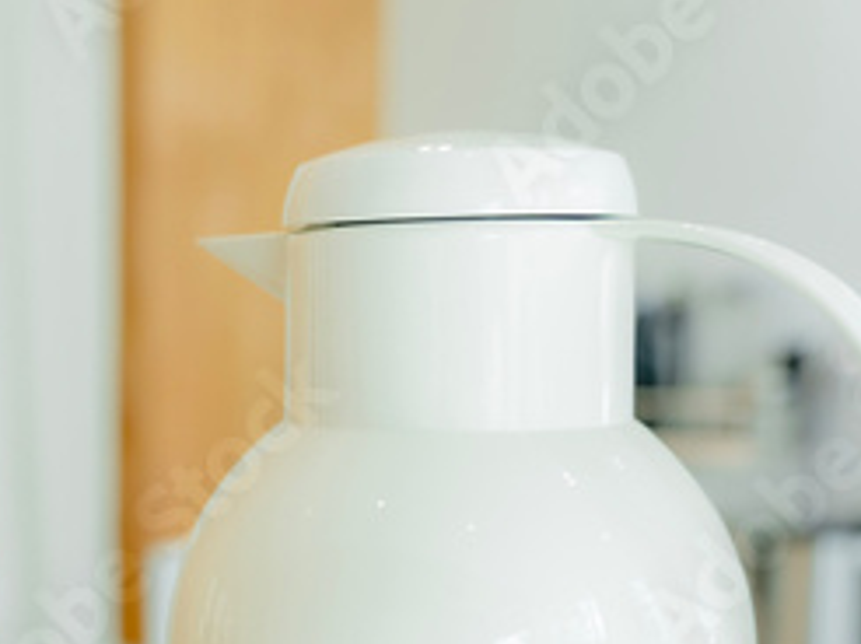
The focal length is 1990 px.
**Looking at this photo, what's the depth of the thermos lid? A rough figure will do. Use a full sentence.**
Looking through the camera, the thermos lid is about 49 cm away.

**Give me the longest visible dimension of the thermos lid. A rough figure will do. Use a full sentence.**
Measured end to end, the thermos lid is approximately 8 cm.

